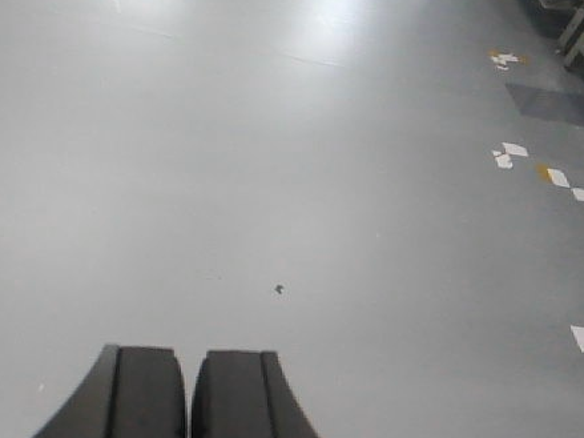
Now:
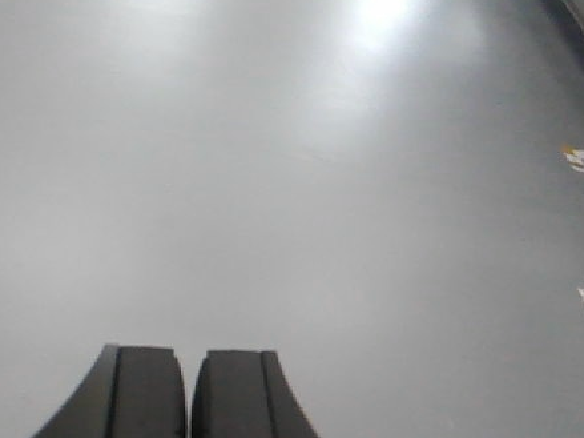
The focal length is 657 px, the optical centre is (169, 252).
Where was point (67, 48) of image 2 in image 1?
[90, 14]
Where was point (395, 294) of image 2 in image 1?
[389, 232]
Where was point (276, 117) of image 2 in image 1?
[282, 79]
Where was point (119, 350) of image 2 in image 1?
on the gripper
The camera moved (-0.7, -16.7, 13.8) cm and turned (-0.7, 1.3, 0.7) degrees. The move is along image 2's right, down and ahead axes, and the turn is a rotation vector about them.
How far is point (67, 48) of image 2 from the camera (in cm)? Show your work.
Same point in image 1: (90, 14)
Lens distortion: small
With the camera's turn undone = (90, 14) rotated by (0.7, -1.3, -0.7) degrees = (71, 5)
Disparity in y = 5 - 48 = -43 px
Pixels from centre = 5 - 252 = -247 px
Depth = (focal length * move down - pixels from centre * move ahead) / disparity = (657 * (-16.7) - (-247) * 13.8) / (-43) = (-10971.9 - (-3408.6)) / (-43) = -7563.3 / (-43) = 175.9 cm
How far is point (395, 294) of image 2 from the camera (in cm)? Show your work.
Same point in image 1: (389, 232)
Lens distortion: small
With the camera's turn undone = (389, 232) rotated by (0.7, -1.3, -0.7) degrees = (372, 222)
Disparity in y = 222 - 294 = -72 px
Pixels from centre = 222 - 252 = -30 px
Depth = (focal length * move down - pixels from centre * move ahead) / disparity = (657 * (-16.7) - (-30) * 13.8) / (-72) = (-10971.9 - (-414)) / (-72) = -10557.9 / (-72) = 146.6 cm
